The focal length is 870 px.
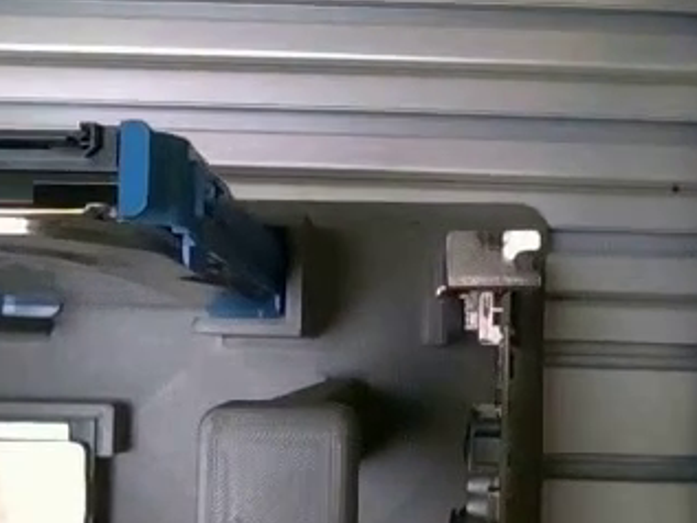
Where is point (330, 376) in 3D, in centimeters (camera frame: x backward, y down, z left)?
(-29.7, 4.0, 0.6)

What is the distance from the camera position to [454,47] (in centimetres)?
31.3

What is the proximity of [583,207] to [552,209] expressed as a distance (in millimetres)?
11

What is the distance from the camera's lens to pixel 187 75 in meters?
0.320

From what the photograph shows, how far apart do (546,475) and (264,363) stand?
10.5cm

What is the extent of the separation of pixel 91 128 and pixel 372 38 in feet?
0.584

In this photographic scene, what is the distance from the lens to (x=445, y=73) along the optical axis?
0.312m

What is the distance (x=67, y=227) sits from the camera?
15.9 cm

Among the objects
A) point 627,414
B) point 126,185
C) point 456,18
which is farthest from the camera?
point 456,18

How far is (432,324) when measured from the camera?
26.1 centimetres

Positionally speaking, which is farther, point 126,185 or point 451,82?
point 451,82

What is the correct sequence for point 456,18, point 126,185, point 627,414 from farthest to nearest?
point 456,18
point 627,414
point 126,185

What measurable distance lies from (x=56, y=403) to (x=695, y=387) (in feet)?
0.727

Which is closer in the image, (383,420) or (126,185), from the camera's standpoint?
(126,185)

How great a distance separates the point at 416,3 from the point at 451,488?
17.2 cm

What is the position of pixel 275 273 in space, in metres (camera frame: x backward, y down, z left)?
(-0.258, 0.004, 0.021)

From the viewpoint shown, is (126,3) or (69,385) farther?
(126,3)

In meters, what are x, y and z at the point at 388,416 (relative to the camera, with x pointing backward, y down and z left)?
(-0.294, 0.053, -0.014)

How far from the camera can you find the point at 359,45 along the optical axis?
1.035 ft

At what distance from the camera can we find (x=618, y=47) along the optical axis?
0.308 meters

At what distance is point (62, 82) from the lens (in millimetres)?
323

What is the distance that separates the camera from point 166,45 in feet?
1.054

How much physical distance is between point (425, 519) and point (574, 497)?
0.174 feet
